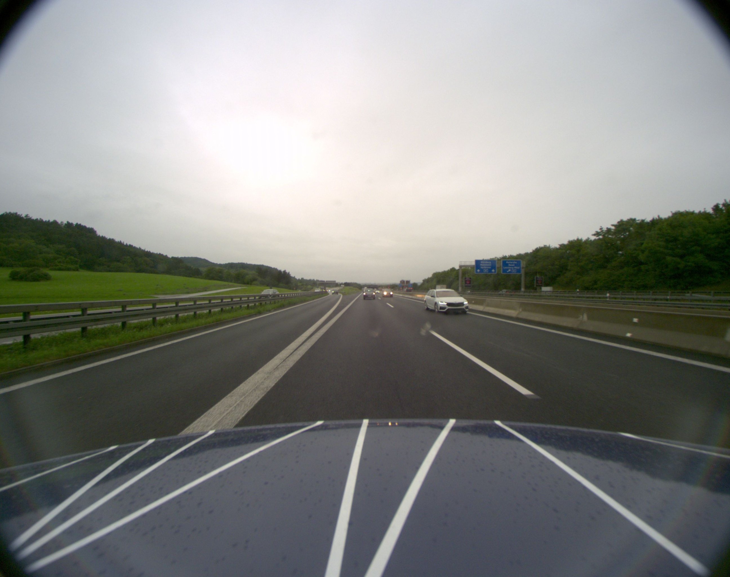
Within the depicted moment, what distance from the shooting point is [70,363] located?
6.22 m

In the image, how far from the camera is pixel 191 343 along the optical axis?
28.2 feet

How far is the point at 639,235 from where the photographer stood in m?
43.4

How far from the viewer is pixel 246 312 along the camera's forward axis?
16.9 meters

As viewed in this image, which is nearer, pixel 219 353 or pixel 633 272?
pixel 219 353

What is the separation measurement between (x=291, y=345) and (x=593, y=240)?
68307mm

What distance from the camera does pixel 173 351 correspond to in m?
7.40

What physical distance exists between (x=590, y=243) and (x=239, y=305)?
6701 centimetres

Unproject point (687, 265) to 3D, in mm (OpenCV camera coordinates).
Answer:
(41465, -3343, 33068)

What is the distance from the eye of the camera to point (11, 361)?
586cm

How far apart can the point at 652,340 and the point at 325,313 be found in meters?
15.0

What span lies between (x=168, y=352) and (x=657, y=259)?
181 feet

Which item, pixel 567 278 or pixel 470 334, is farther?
pixel 567 278

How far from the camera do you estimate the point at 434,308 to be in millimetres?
16129

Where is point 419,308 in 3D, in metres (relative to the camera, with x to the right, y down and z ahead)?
(4.23, 1.32, 20.44)

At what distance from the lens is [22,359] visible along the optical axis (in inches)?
243

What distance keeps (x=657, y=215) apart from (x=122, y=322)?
6663 centimetres

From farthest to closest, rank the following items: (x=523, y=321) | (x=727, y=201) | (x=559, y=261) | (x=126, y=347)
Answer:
(x=559, y=261), (x=727, y=201), (x=523, y=321), (x=126, y=347)

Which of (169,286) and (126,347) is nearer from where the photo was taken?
(126,347)

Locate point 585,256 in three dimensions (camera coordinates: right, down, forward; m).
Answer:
(45.76, -7.22, 53.65)

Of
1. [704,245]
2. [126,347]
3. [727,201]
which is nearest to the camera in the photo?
[126,347]

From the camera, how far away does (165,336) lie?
30.9 feet

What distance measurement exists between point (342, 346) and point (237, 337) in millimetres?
4421
